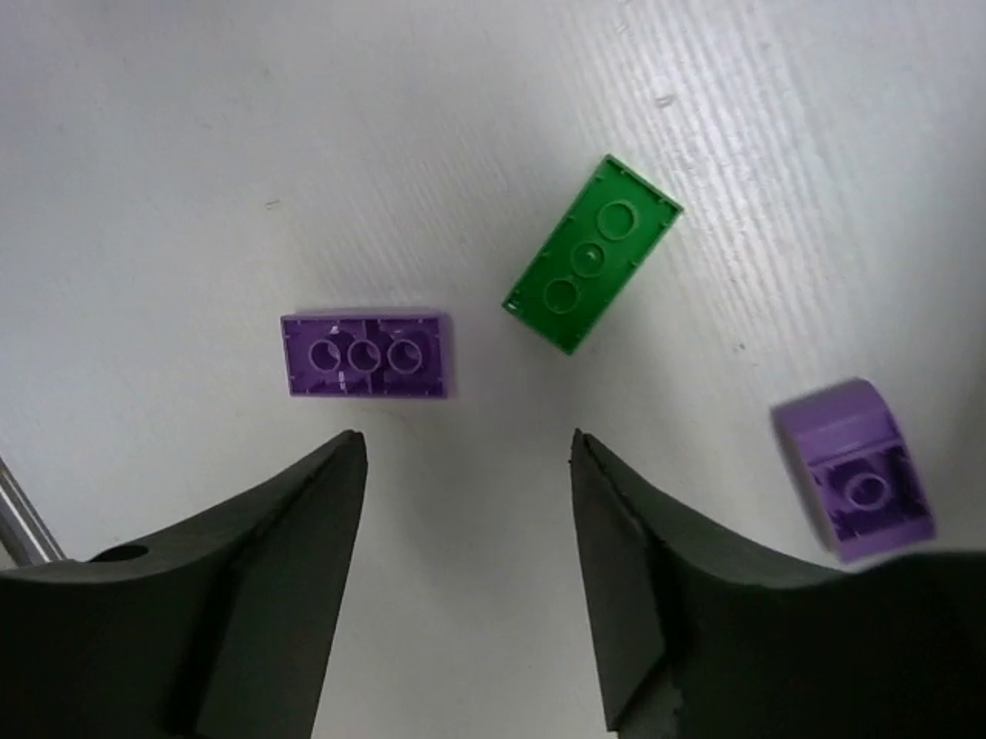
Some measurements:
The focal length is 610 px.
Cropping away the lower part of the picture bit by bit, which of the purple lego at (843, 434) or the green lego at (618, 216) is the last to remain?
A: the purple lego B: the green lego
B
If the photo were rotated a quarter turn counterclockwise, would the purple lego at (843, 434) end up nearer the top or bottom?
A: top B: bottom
A
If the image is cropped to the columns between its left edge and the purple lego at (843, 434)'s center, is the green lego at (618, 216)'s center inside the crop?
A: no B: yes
B
